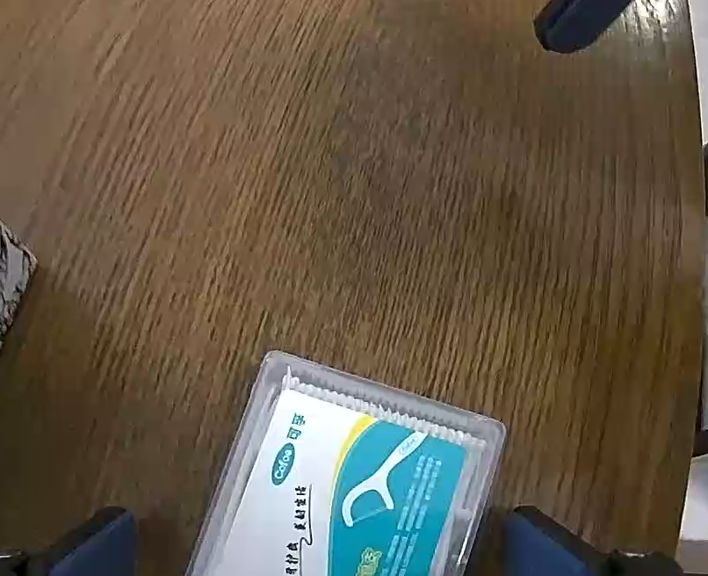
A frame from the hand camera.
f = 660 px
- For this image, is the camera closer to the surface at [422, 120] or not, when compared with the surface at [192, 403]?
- Nope
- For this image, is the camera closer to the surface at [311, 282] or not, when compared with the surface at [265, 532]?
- Nope
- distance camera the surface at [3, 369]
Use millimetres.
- Roughly 152 mm.
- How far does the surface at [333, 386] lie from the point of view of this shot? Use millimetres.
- Roughly 148 mm from the viewpoint.
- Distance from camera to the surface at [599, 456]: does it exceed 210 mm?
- Nope
